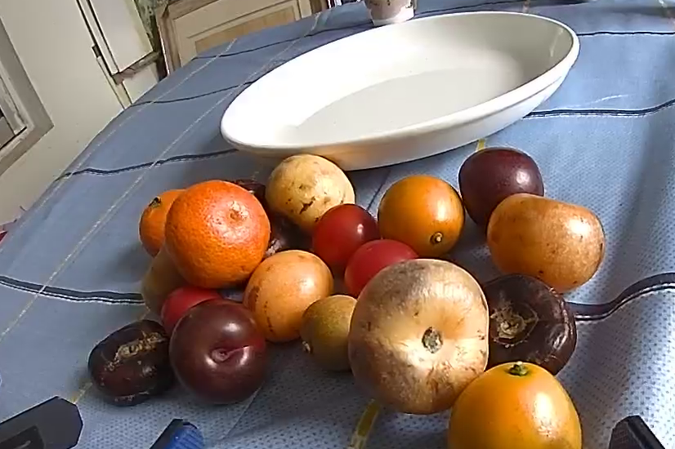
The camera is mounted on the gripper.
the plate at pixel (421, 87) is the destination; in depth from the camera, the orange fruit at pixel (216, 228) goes farther
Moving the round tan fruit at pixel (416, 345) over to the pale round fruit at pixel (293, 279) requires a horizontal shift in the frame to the left.
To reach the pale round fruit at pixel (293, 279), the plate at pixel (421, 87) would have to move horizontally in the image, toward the left.
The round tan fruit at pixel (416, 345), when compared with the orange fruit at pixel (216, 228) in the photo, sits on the right.
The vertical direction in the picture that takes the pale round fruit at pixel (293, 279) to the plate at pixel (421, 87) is up.
